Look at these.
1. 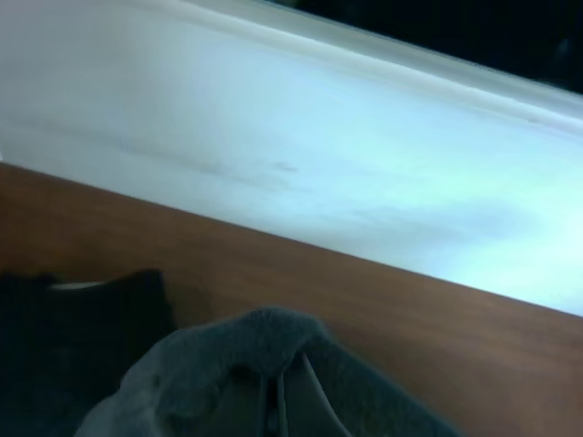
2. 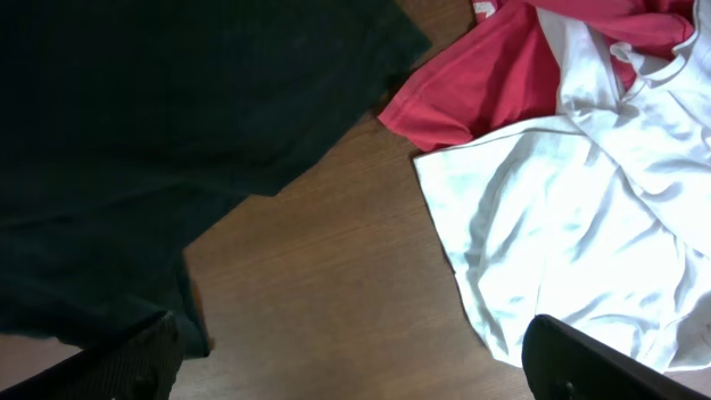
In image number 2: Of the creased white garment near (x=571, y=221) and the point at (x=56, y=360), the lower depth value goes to the creased white garment near (x=571, y=221).
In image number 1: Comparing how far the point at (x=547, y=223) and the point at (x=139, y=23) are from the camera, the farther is the point at (x=547, y=223).
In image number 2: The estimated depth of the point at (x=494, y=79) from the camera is 11 inches.
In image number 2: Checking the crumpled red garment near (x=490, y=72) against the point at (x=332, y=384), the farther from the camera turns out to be the point at (x=332, y=384).
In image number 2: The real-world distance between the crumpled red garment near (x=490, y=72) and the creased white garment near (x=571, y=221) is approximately 5 inches.
